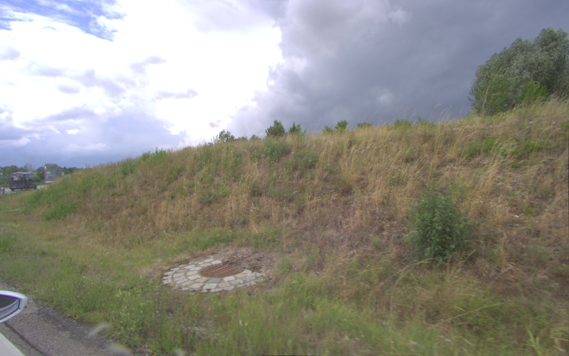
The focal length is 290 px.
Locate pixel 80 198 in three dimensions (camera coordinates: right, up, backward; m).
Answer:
(-10.85, -0.79, -15.47)

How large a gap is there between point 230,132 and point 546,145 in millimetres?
61330

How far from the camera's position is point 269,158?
9408mm

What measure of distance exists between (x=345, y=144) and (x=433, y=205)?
434cm

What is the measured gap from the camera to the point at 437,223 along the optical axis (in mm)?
4596

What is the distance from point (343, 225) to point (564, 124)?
539 centimetres

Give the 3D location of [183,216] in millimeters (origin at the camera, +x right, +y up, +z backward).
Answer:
(-3024, -936, -8713)

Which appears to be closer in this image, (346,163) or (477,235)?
(477,235)

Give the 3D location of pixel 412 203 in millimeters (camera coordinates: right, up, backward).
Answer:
(2605, -405, -5951)

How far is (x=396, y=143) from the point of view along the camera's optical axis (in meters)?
8.12

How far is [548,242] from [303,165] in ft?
18.7

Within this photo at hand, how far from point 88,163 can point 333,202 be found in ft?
77.5

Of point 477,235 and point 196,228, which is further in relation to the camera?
point 196,228

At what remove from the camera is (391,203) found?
6.29 meters

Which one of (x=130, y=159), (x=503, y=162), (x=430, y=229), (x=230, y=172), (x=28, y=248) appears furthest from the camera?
(x=130, y=159)

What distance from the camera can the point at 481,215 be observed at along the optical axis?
5.25 meters

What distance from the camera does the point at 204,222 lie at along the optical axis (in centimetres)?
794

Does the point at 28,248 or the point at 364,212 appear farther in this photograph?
the point at 28,248

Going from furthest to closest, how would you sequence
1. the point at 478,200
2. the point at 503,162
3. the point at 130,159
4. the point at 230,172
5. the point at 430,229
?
1. the point at 130,159
2. the point at 230,172
3. the point at 503,162
4. the point at 478,200
5. the point at 430,229

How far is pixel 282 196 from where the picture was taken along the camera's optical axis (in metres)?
7.84

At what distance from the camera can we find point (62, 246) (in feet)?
27.0

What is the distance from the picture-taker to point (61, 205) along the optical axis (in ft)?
46.4

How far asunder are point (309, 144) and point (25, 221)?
14.4 meters
